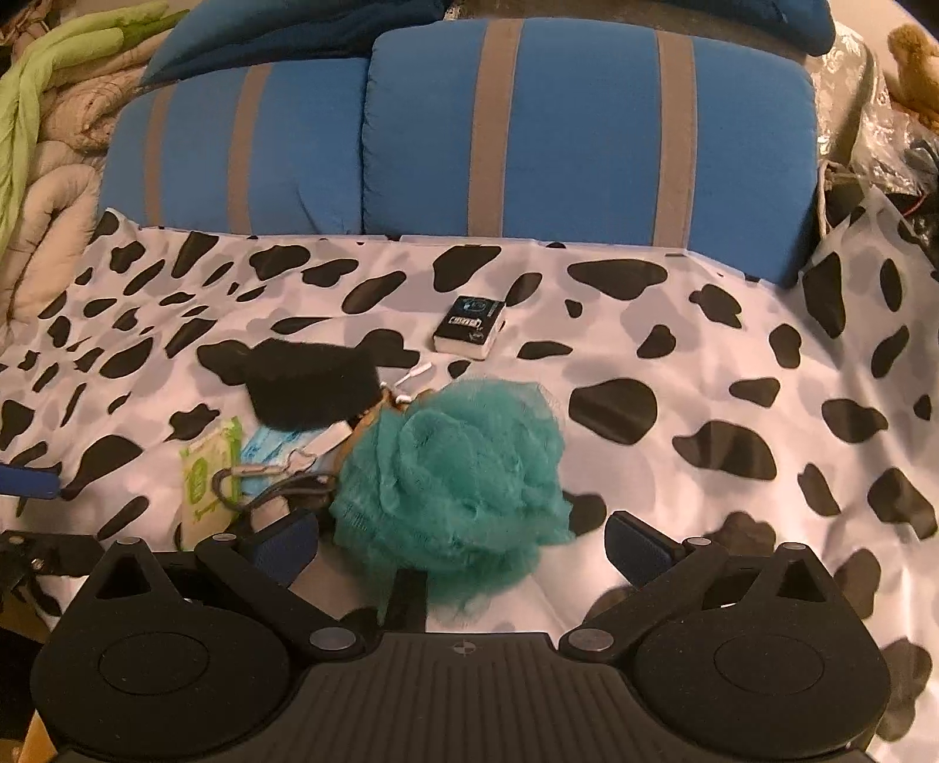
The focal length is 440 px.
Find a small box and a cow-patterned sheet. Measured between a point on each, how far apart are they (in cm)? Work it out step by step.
Small box: at (468, 332), depth ≈ 39.6 cm
Cow-patterned sheet: at (732, 409), depth ≈ 30.3 cm
Offset across the image ≈ 22.0 cm
Depth offset = 39.6 − 30.3 = 9.3 cm
Distance = √(offset across the image² + depth offset²) = √(22.0² + 9.3²) = 23.9 cm
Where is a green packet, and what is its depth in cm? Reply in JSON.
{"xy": [213, 451], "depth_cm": 28.6}
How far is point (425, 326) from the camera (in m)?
0.44
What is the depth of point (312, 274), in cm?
51.5
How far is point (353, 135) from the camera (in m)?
0.51
